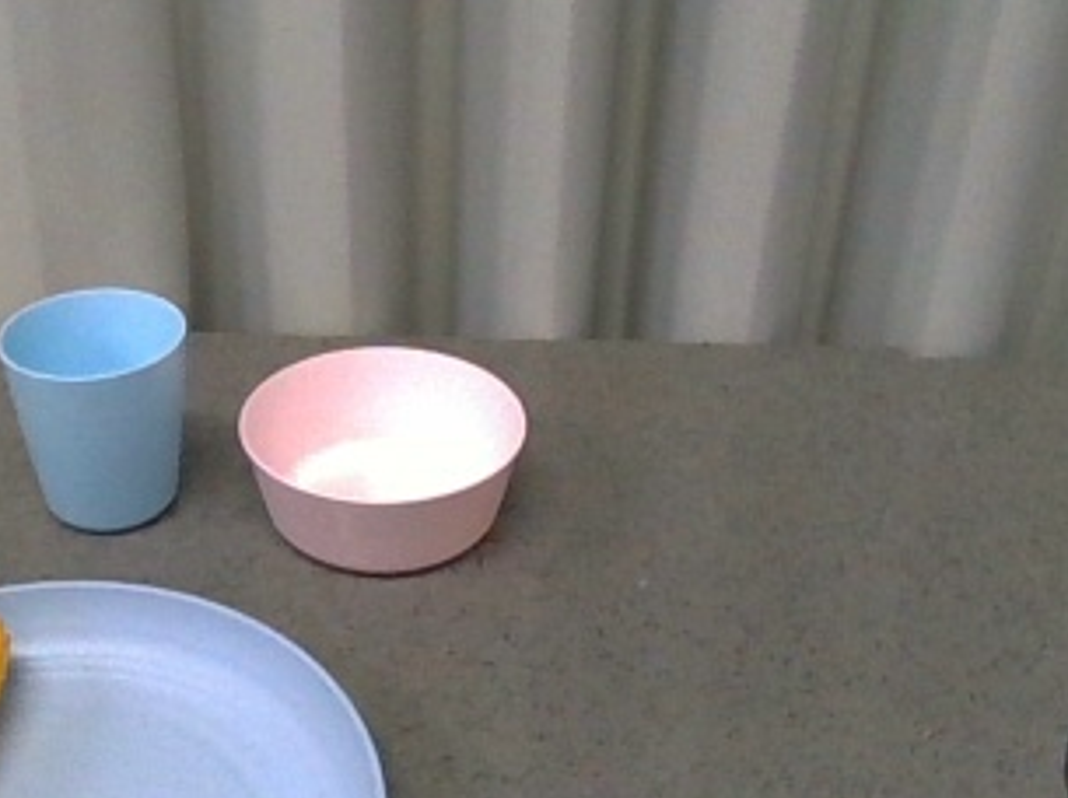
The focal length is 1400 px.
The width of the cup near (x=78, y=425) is 66 mm.
